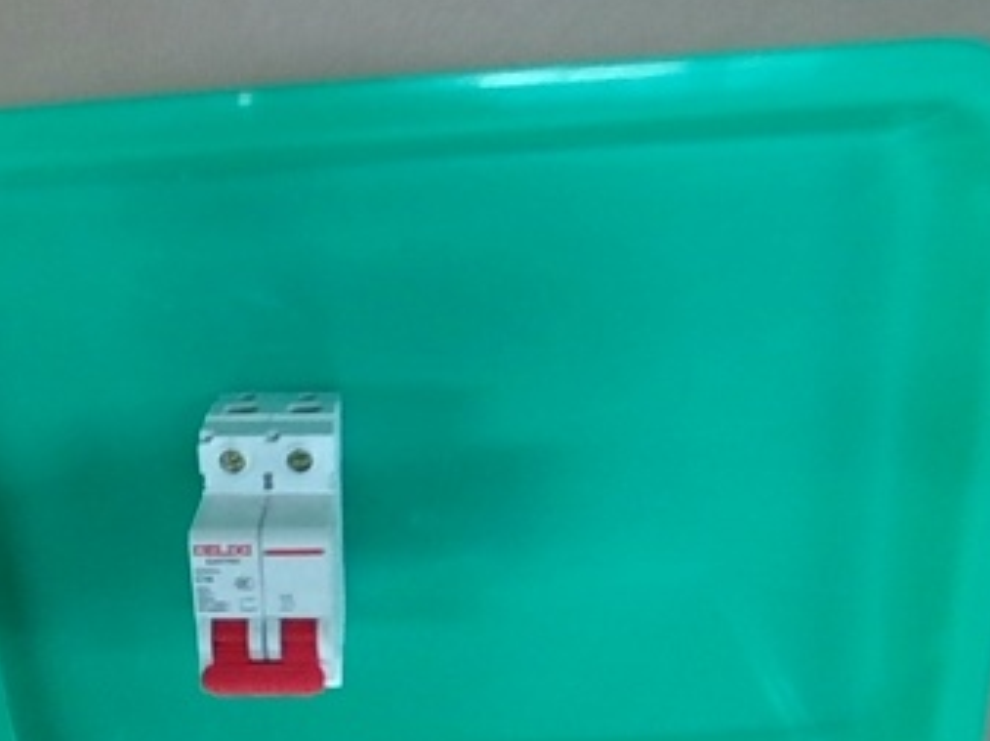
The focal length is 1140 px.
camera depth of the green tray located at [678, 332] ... 32.5 cm
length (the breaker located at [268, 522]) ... 8.4 cm
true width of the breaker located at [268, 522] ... 3.7 cm
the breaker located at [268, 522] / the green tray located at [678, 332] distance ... 13.0 cm
